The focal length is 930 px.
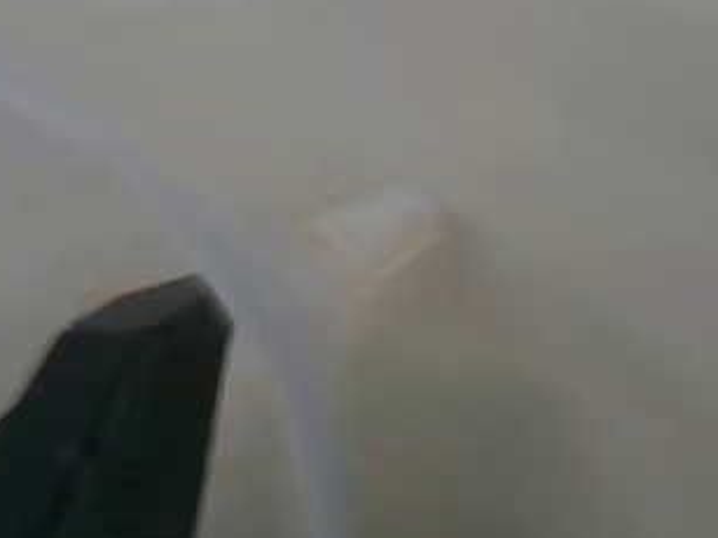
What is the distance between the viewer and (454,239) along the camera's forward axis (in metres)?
0.143

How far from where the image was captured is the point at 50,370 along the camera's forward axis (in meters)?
0.073

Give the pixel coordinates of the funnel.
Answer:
(377, 228)

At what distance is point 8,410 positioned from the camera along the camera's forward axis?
7.1 cm

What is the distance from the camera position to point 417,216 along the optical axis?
145mm

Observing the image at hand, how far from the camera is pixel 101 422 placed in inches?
2.62

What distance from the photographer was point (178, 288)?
0.303 feet

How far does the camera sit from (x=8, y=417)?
0.229ft

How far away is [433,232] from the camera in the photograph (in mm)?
144
